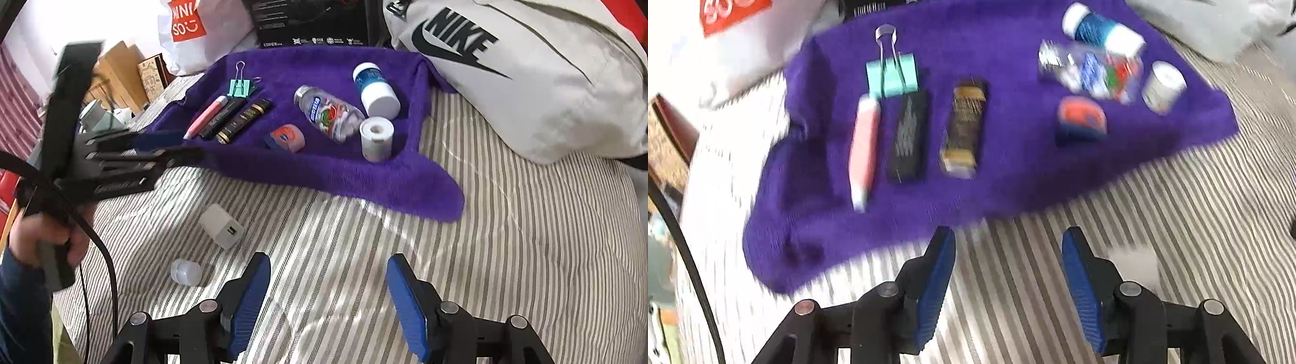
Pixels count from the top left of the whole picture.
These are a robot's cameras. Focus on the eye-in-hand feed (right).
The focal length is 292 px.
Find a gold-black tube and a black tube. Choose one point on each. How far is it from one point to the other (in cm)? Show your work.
Gold-black tube: pixel (964, 125), depth ≈ 19.3 cm
Black tube: pixel (908, 139), depth ≈ 18.3 cm
Gap across the image ≈ 3.8 cm
Depth gap = 19.3 − 18.3 = 1.0 cm
Distance = √(gap across the image² + depth gap²) = √(3.8² + 1.0²) = 3.9 cm
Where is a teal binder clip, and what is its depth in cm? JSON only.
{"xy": [892, 75], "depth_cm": 21.4}
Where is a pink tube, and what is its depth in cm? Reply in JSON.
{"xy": [865, 149], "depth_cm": 17.8}
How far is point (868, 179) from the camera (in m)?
0.170
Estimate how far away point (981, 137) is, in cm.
19.6
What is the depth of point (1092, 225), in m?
0.174
